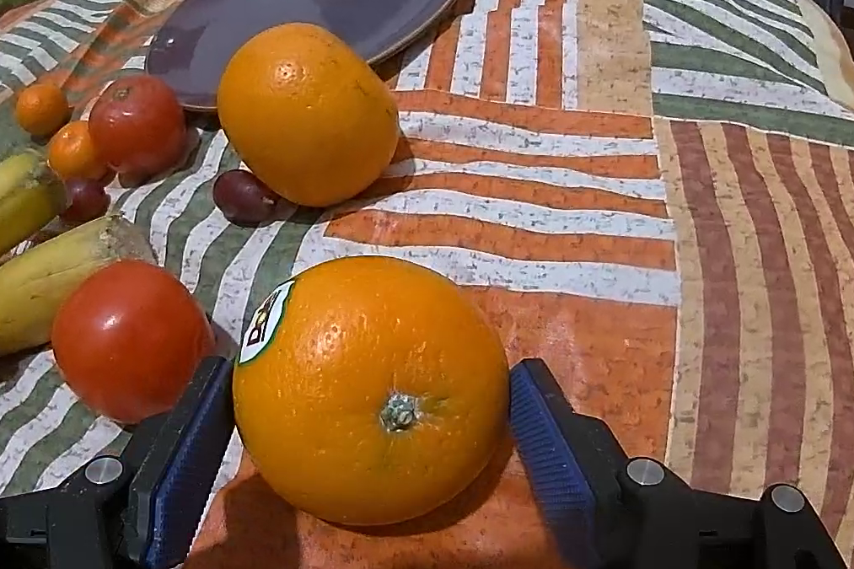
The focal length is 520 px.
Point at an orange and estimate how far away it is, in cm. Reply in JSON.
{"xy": [371, 377], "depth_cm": 9.4}
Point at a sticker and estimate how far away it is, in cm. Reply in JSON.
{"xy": [267, 316], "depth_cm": 10.5}
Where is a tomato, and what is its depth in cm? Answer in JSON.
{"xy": [131, 335], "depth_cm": 12.5}
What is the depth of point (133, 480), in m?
0.072
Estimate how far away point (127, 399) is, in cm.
12.5
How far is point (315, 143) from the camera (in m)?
0.159
